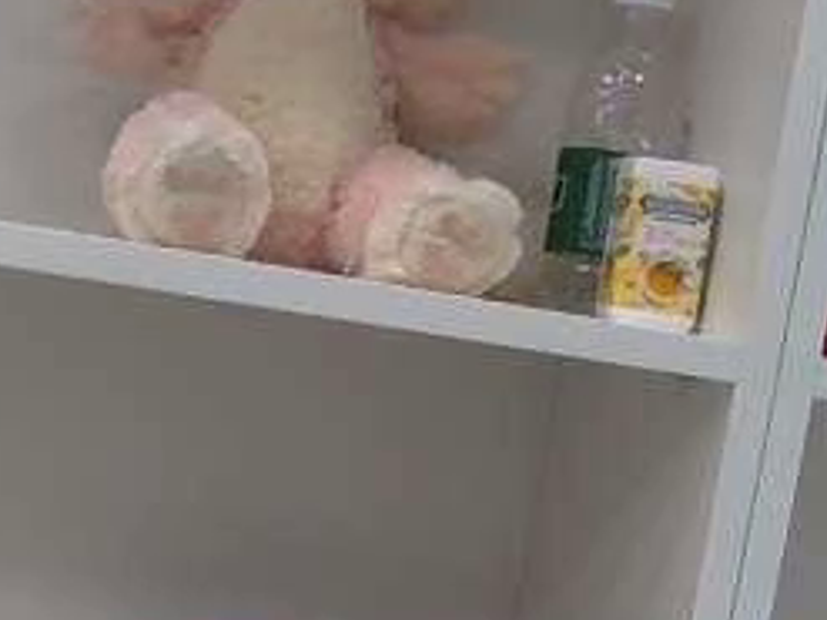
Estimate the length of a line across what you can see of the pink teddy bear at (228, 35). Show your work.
Real size ≈ 20.2 cm
Opposite edges: (85, 35), (473, 35)
Size in the image = 473 − 85 = 388 px
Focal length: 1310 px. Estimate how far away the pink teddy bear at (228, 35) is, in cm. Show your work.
Distance from the camera = focal length × real size / size in the image = 1310 × 20.2 / 388 = 68.2 cm
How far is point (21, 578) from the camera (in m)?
0.782
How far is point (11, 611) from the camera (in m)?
0.783
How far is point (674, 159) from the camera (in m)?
0.660
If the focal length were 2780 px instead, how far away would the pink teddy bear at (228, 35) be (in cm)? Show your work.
Distance from the camera = focal length × real size / size in the image = 2780 × 20.2 / 388 = 144.7 cm
